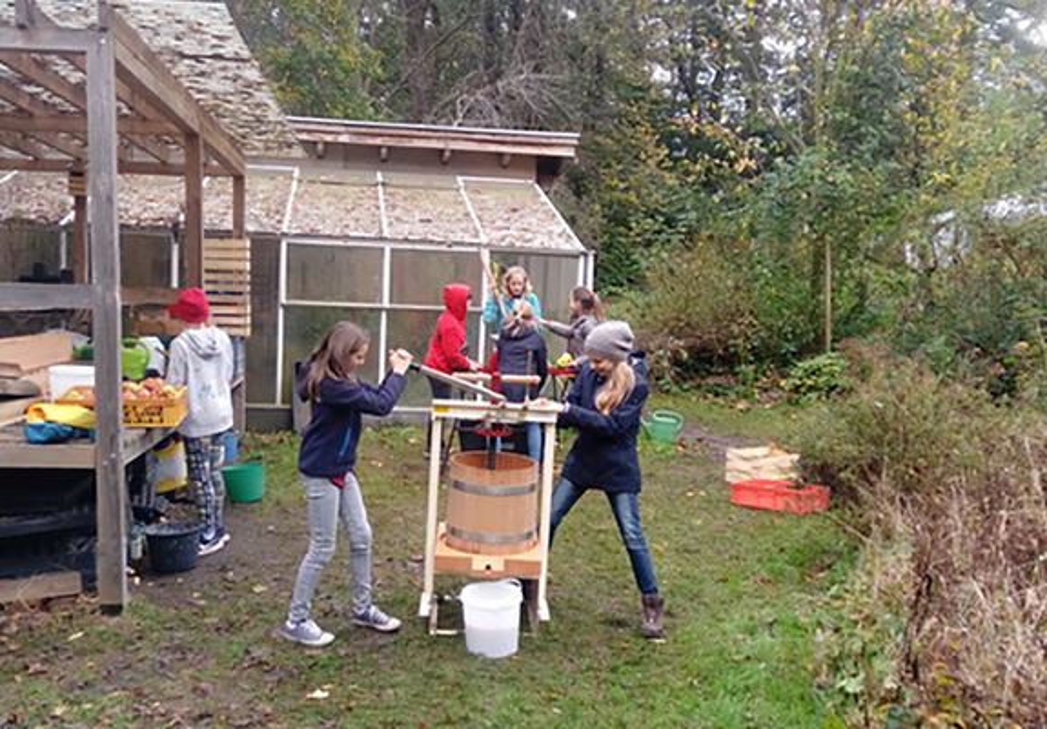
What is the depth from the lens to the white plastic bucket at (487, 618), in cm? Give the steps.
Edge pixels: (491, 581), (491, 658)
Real span across the view ≈ 36.1 cm
Span in the image = 658 − 581 = 77 px
Focal length ≈ 890 px
Distance from the camera = focal length × real span ÷ span in the image = 890 × 36.1 ÷ 77 = 417.3 cm
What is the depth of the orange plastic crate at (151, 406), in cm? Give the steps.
Edge pixels: (123, 415), (187, 408)
Real span across the view ≈ 35.9 cm
Span in the image = √((187 − 123)² + (415 − 408)²) = 64 px
Distance from the camera = focal length × real span ÷ span in the image = 890 × 35.9 ÷ 64 = 499.2 cm
